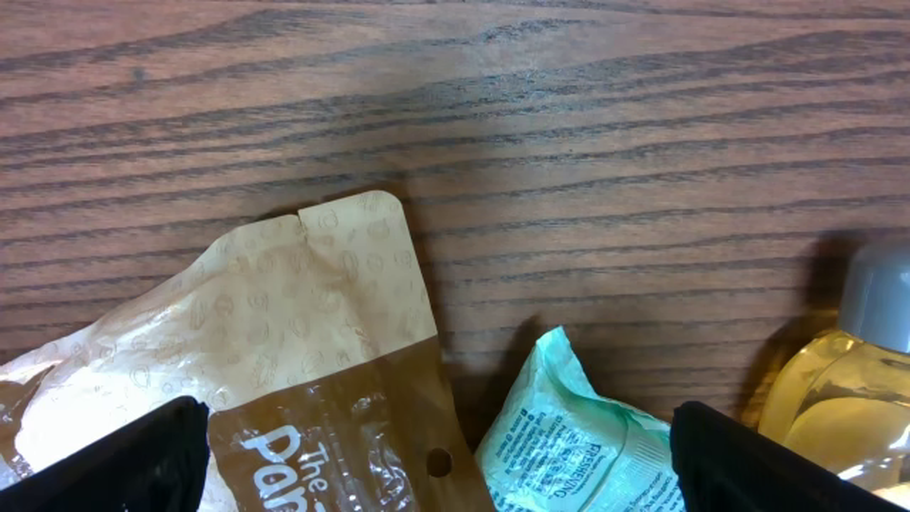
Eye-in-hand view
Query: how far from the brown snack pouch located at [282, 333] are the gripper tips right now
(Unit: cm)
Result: Roughly 4.9 cm.
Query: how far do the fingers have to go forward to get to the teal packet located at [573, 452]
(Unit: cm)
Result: That'd be 1.7 cm.
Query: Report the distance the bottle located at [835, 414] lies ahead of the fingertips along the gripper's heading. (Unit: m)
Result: Approx. 0.023 m.
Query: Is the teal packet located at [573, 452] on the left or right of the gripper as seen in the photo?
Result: Hmm, right.
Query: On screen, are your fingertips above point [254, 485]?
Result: Yes.
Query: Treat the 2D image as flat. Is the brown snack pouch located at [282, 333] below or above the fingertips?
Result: The brown snack pouch located at [282, 333] appears above the fingertips in the 2D image.
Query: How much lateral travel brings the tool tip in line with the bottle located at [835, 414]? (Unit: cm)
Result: From here, 10.4 cm to the right.
